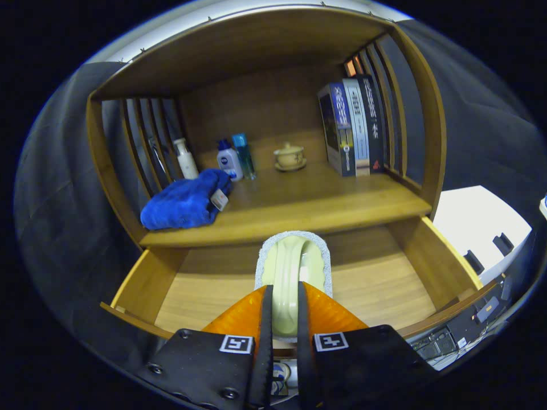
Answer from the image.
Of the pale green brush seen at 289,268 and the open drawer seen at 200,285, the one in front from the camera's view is the pale green brush.
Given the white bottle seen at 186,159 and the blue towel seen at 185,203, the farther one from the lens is the white bottle.
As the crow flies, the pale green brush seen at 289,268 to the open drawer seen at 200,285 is 28cm.
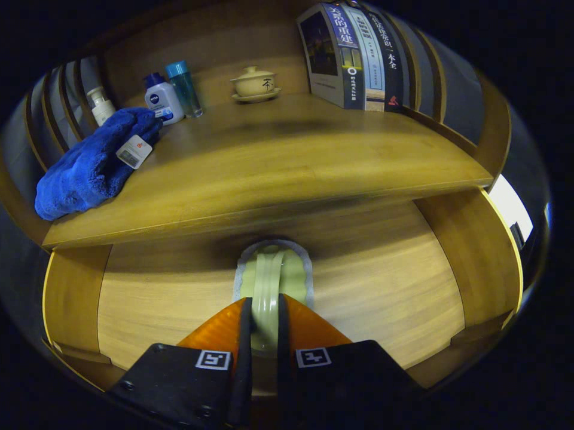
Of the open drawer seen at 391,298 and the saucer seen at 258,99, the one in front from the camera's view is the open drawer.
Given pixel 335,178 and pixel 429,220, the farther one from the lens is pixel 429,220.
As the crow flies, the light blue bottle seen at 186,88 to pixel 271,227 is 31cm.
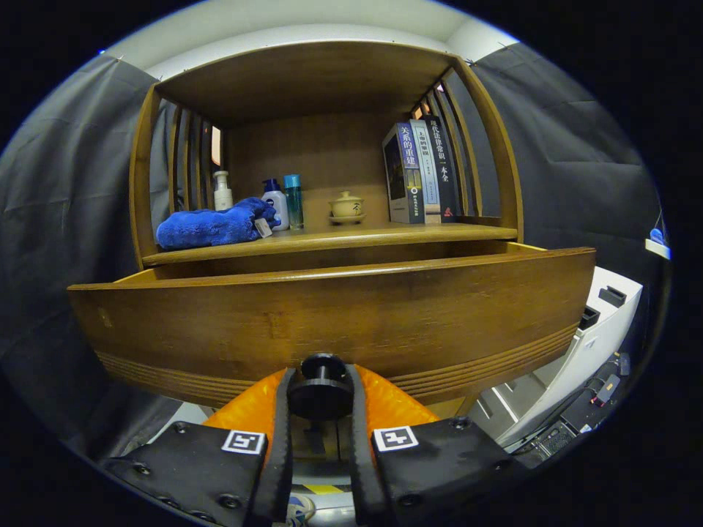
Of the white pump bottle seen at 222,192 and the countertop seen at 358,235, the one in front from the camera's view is the countertop.
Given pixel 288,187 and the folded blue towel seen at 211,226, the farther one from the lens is pixel 288,187.
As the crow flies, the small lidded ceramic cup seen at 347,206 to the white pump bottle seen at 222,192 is 30cm.
